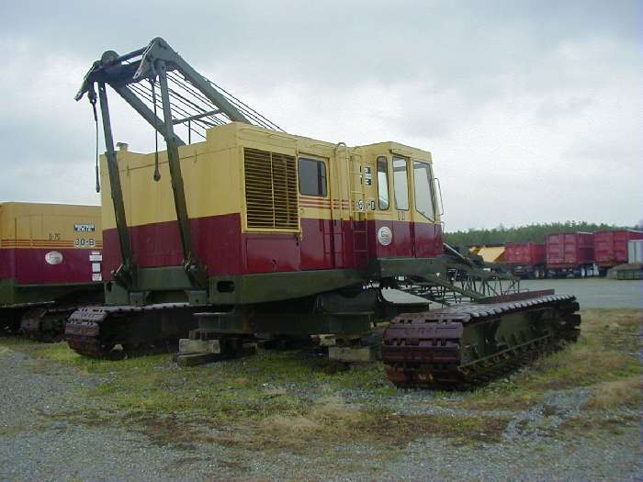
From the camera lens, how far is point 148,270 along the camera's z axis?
30.2ft

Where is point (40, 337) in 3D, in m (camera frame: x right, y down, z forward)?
(-6.51, 2.24, 15.46)

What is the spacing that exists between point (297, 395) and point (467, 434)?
8.81ft

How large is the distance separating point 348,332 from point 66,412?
12.5 ft

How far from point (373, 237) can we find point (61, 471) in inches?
221

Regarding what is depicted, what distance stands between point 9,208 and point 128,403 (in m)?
9.37

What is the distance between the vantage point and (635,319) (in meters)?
14.9

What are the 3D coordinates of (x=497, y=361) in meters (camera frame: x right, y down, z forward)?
(2.46, 1.68, 9.31)

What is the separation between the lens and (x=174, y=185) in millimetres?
8242

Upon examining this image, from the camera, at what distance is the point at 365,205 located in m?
9.82

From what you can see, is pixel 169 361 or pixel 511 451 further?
pixel 169 361

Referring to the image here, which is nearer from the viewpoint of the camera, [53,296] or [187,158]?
[187,158]

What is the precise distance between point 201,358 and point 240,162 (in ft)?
12.5

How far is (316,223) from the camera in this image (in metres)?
9.22

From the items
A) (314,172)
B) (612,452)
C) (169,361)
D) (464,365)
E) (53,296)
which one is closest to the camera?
(612,452)

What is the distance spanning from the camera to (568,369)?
29.6 ft

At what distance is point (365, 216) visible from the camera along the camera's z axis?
979 centimetres

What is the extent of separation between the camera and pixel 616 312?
16750 millimetres

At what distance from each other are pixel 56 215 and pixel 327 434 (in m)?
12.1

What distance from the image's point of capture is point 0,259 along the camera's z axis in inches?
601

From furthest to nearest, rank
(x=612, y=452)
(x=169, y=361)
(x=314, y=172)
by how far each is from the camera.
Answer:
(x=169, y=361) > (x=314, y=172) > (x=612, y=452)

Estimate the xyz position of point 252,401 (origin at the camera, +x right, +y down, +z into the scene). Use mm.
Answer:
(-807, 1872, 7766)

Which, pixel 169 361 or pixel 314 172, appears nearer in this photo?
pixel 314 172
